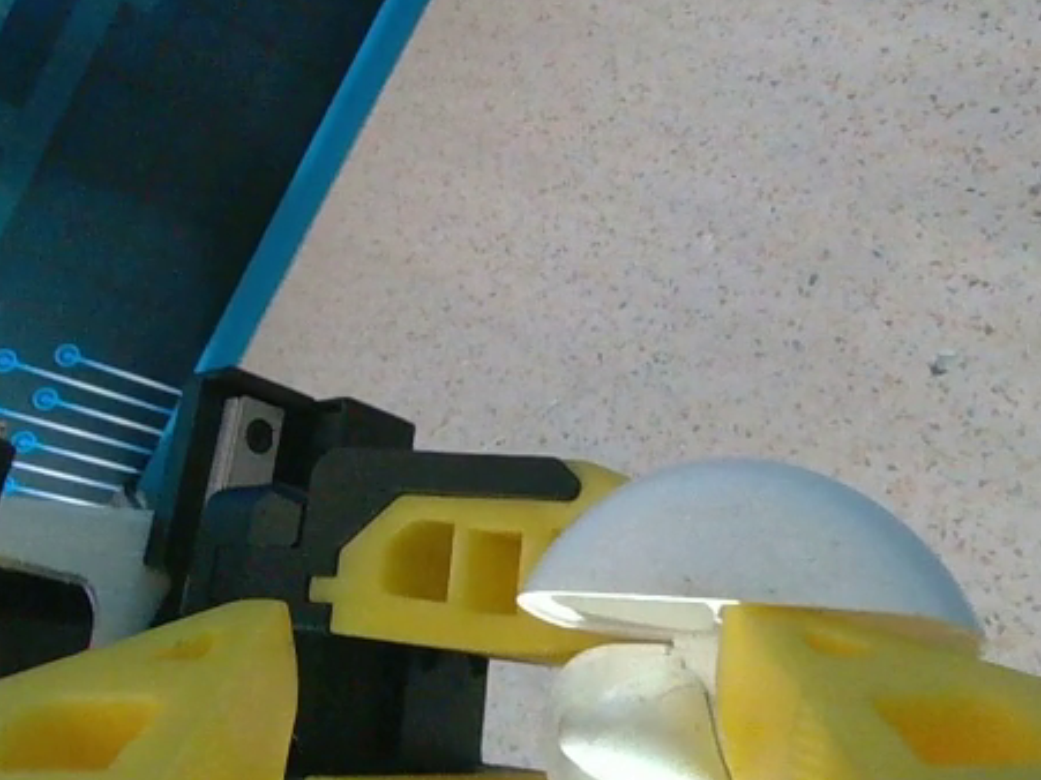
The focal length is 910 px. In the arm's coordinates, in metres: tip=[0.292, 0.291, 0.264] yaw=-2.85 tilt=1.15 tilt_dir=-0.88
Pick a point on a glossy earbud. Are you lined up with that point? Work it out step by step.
Glossy earbud: at (638, 741)
Where the gripper would land if lowered straight down: (601, 663)
Error right in the image ≈ 0.005 m
Error up in the image ≈ -0.009 m
Image right, in the arm's axes = (cos(yaw), sin(yaw)) = (cos(-2.85), sin(-2.85)) = (-0.958, -0.287)
Image up, in the arm's axes = (-sin(yaw), cos(yaw)) = (0.287, -0.958)
Move = error right × image right + error up × image up = 0.005 × (-0.958, -0.287) + (-0.009) × (0.287, -0.958) = (-0.007, 0.007) m
New position = tip + move = (0.292, 0.291) + (-0.007, 0.007) = (0.285, 0.298) m
Distance to move = √((-0.007)² + 0.007²) = 0.010 m
Lined up (within 0.02 m)? 0.010 < 0.02, so yes
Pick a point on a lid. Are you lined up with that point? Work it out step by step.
Lid: at (742, 541)
Where the gripper would land if lowered straight down: (601, 663)
Error right in the image ≈ 0.025 m
Error up in the image ≈ 0.007 m
Image right, in the arm's axes = (cos(yaw), sin(yaw)) = (cos(-2.85), sin(-2.85)) = (-0.958, -0.287)
Image up, in the arm's axes = (-sin(yaw), cos(yaw)) = (0.287, -0.958)
Move = error right × image right + error up × image up = 0.025 × (-0.958, -0.287) + 0.007 × (0.287, -0.958) = (-0.022, -0.014) m
New position = tip + move = (0.292, 0.291) + (-0.022, -0.014) = (0.270, 0.277) m
Distance to move = √((-0.022)² + (-0.014)²) = 0.026 m
Lined up (within 0.02 m)? 0.026 ≥ 0.02, so no
